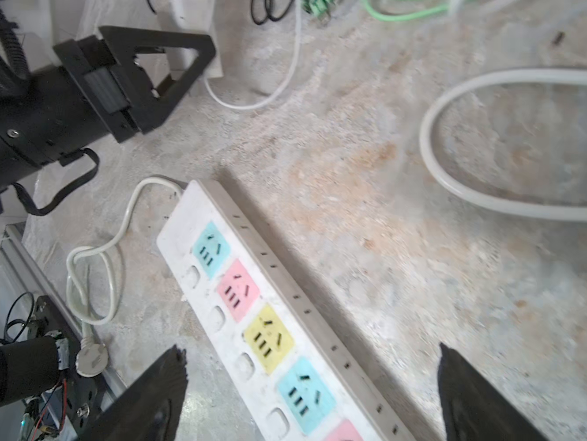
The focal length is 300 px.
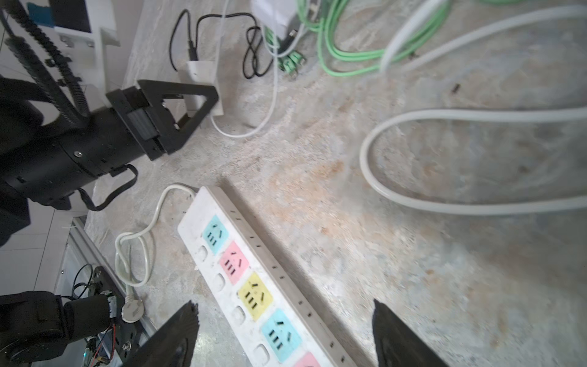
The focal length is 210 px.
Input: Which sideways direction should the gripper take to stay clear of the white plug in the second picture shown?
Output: right
